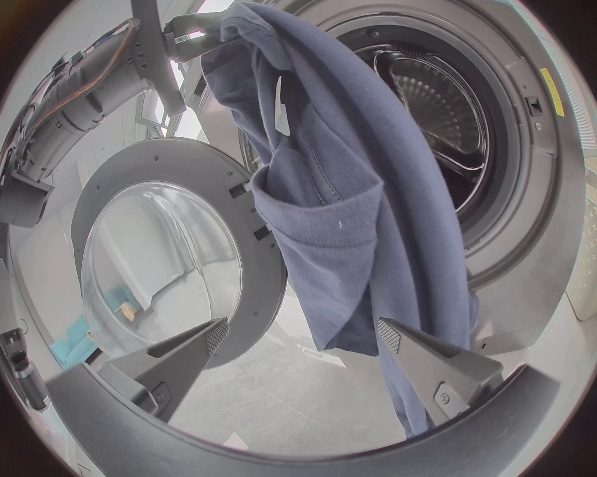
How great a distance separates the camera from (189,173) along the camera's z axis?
20.5 cm

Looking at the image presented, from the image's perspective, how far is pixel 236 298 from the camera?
253 millimetres

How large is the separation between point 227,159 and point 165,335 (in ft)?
1.135

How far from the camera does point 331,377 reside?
0.348m

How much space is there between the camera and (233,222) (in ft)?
0.776

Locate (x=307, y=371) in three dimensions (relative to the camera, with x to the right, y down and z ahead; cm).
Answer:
(2.5, 39.8, 39.6)

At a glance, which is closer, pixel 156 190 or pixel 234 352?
pixel 156 190

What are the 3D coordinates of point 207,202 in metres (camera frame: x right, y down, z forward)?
(-0.138, -0.053, 0.220)

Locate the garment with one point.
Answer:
(349, 205)

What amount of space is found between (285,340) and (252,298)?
0.401m

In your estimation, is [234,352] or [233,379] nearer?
[234,352]

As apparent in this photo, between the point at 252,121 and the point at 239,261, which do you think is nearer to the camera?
the point at 252,121

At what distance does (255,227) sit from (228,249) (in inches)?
2.11

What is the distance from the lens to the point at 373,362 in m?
0.335

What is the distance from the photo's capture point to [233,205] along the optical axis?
0.766 feet

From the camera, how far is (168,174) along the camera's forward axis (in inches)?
7.65

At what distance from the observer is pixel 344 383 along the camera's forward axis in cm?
31.9

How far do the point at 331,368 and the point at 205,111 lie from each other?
70.1 cm
